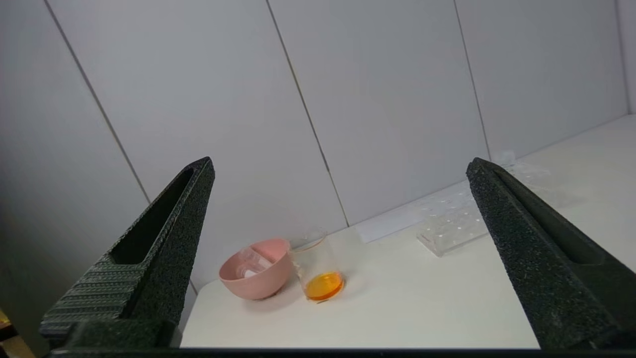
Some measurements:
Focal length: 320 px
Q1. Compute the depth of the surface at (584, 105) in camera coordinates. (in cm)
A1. I'd estimate 80.9 cm.

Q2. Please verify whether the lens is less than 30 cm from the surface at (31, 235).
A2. No.

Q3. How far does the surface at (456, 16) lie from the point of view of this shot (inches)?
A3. Its depth is about 28.1 in.

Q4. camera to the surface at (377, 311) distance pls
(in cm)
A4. It's 47.7 cm away.

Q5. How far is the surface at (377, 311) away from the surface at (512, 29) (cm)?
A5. Straight line: 70.2 cm.

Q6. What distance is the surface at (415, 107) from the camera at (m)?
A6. 0.750 m.

